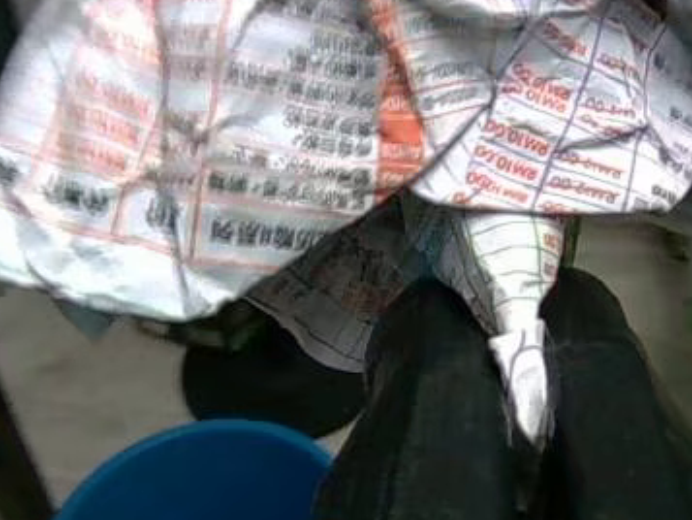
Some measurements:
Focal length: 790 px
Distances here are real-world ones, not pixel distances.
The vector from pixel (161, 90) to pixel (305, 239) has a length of 2.7 cm.
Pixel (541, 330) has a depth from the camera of 7.7 cm.
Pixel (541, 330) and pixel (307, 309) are 4.4 cm apart.
